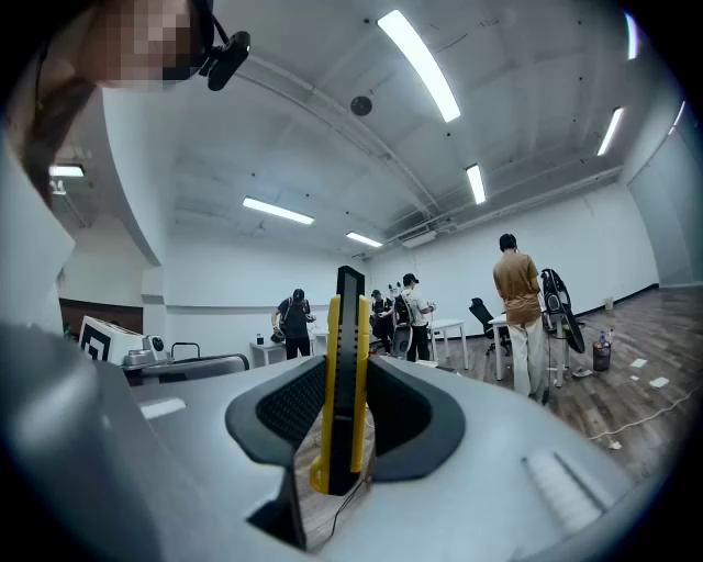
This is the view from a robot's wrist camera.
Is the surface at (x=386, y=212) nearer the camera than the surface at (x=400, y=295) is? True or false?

false

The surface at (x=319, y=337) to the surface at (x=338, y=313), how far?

About 3.94 m, straight-line.

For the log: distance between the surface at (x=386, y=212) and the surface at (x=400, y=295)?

About 2.20 m, straight-line.

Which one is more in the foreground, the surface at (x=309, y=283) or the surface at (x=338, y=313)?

I'd say the surface at (x=338, y=313).

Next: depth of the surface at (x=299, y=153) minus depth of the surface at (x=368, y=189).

Something like -0.91 m.

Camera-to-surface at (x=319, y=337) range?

About 3.72 m.

